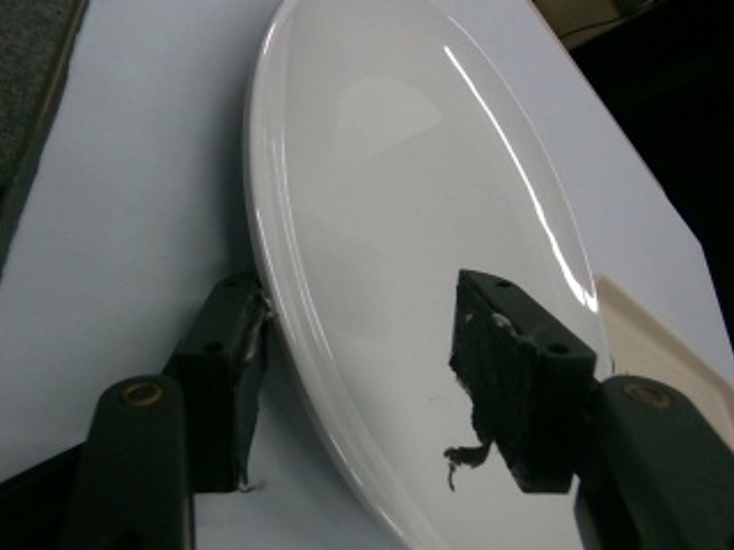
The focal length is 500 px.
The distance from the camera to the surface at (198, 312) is 3.1 in.
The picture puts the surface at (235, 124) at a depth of 4.6 in.
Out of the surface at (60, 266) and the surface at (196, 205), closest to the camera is the surface at (60, 266).
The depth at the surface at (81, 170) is 3.4 in.
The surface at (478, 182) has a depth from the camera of 9.2 in.
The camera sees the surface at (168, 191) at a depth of 4.0 in.
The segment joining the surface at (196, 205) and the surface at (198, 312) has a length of 1.4 in.
